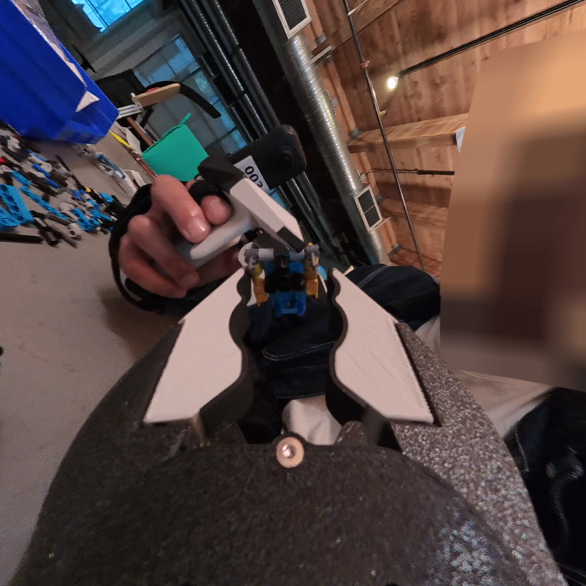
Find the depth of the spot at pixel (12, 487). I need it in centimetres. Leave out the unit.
9.8

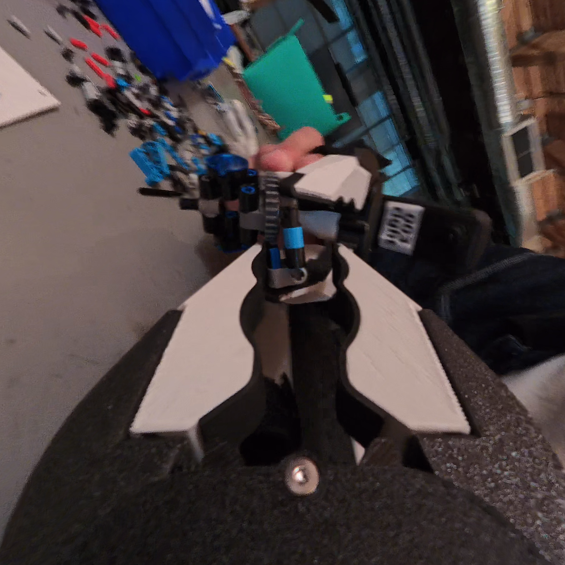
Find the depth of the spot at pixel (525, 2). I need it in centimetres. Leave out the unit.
294.9

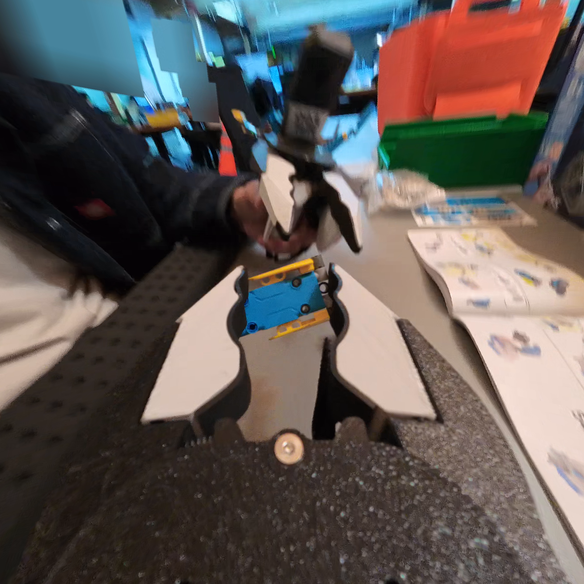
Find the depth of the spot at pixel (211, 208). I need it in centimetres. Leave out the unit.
36.7

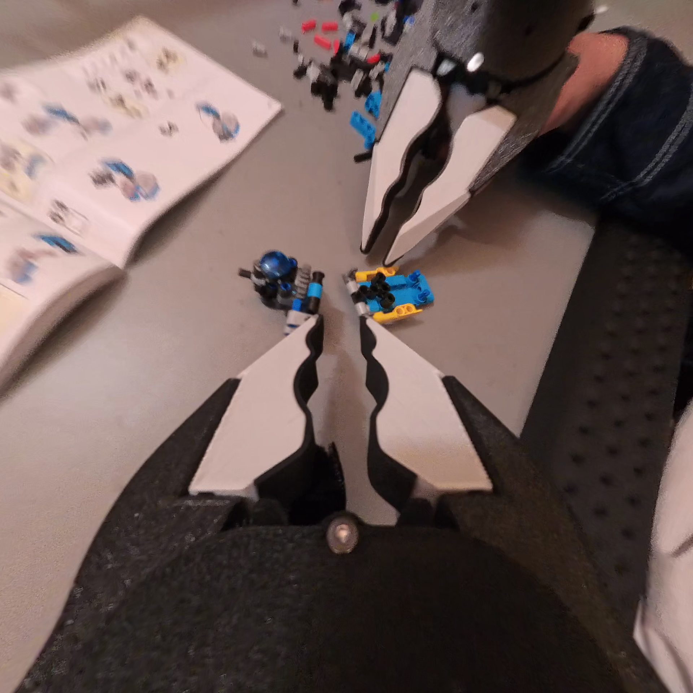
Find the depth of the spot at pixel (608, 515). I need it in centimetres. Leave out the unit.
18.3

